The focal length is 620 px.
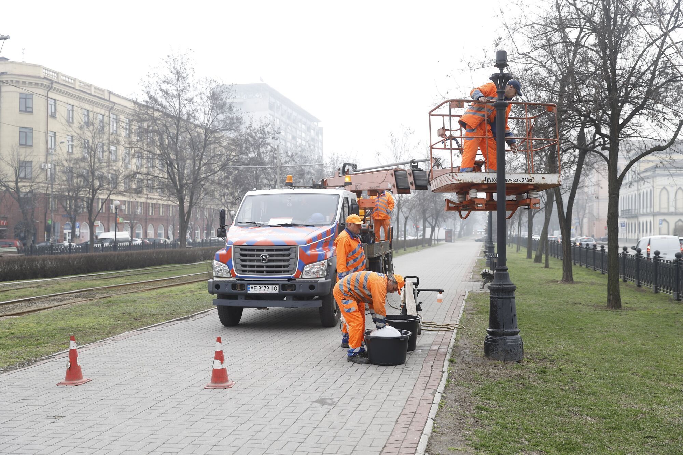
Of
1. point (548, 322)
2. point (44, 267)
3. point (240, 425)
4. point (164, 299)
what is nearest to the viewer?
point (240, 425)

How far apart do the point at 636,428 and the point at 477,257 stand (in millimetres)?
32390

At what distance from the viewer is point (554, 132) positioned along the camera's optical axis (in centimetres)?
1328

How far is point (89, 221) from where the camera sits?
4006 cm

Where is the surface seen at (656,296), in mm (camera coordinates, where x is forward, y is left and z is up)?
(15625, -7984, -1748)

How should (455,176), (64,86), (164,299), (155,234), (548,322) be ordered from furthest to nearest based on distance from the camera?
1. (155,234)
2. (64,86)
3. (164,299)
4. (548,322)
5. (455,176)

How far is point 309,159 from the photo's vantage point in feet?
228

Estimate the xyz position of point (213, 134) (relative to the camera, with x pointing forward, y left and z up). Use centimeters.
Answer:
(3672, 764, 551)

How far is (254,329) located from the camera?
35.7 ft

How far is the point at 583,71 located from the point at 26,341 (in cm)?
1133

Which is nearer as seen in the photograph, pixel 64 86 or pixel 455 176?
pixel 455 176

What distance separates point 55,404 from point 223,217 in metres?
6.08

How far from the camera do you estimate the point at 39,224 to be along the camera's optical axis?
5331 centimetres

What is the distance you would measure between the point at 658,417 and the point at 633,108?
373 inches

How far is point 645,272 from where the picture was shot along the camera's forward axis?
17.8 m

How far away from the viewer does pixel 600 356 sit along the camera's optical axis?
27.0 ft

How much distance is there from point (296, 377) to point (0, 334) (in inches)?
239

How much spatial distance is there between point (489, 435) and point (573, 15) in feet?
36.0

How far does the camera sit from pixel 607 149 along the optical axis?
13719 millimetres

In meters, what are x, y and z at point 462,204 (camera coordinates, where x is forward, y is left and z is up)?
(8.99, -1.77, 0.34)

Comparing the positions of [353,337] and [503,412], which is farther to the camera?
[353,337]

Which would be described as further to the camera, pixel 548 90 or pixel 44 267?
pixel 44 267

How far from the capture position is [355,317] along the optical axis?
7.91m
